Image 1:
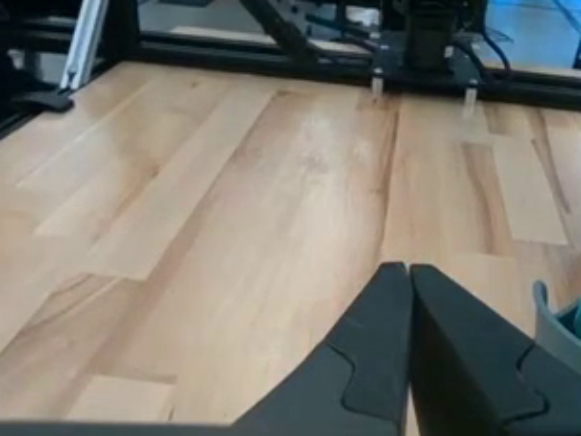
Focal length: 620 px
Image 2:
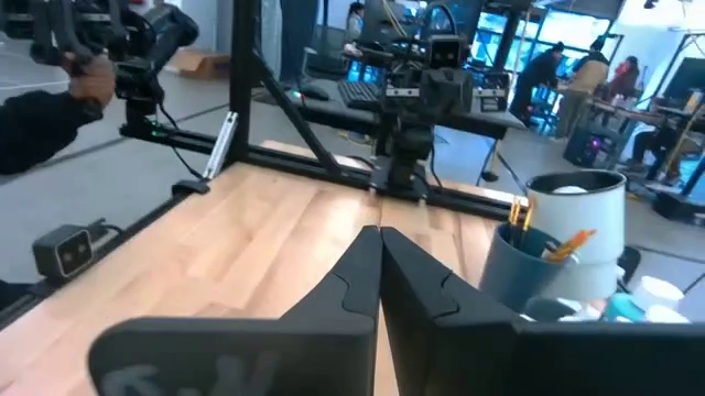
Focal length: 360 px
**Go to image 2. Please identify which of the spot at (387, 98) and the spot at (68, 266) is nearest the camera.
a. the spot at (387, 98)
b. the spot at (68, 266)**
b

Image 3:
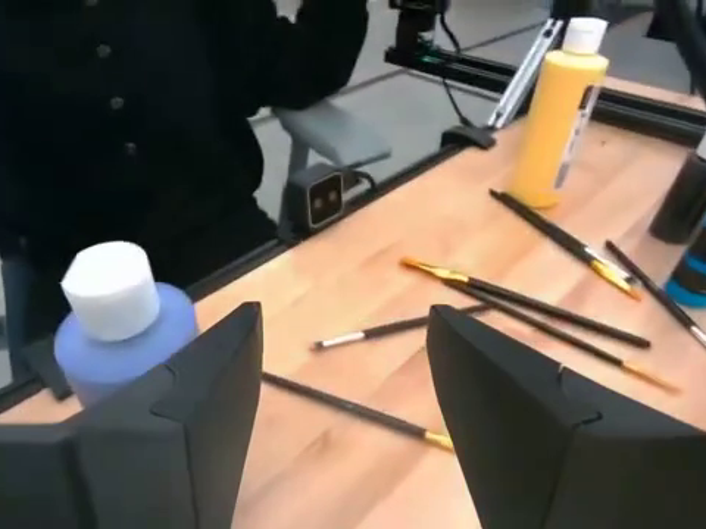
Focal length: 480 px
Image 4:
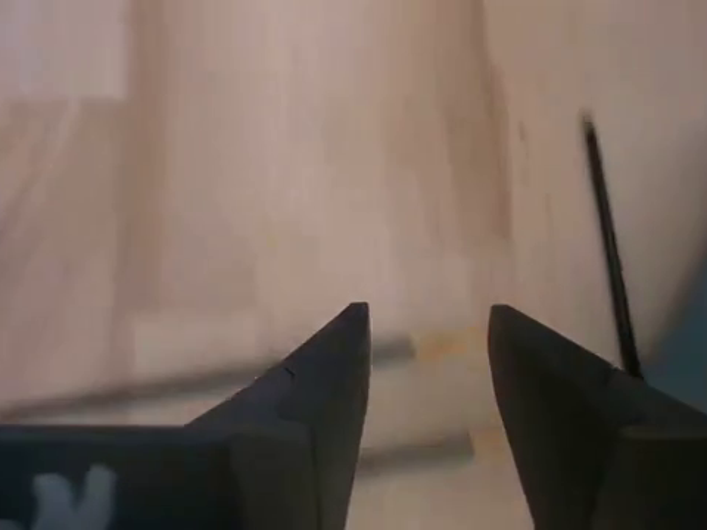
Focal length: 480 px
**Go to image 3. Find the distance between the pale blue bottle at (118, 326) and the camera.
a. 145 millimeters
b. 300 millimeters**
a

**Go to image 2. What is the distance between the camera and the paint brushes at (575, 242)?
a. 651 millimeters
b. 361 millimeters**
b

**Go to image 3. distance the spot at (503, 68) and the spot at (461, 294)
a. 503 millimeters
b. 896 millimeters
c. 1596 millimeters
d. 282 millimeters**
a

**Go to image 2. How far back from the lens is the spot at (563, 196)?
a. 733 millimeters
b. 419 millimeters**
b

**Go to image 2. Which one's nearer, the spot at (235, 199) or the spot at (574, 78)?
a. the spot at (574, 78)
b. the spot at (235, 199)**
b

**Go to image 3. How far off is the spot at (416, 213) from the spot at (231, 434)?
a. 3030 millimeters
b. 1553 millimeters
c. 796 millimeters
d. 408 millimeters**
d

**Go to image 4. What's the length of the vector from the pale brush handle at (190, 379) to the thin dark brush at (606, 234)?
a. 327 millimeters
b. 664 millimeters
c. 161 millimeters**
c

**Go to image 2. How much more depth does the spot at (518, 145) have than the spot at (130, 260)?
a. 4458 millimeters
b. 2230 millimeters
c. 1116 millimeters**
a

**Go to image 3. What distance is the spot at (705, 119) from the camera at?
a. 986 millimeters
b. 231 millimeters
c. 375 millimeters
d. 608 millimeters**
d

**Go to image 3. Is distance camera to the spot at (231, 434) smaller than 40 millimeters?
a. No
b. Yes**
a

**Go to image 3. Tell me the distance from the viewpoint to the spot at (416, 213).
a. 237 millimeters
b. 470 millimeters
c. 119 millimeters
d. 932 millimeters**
b

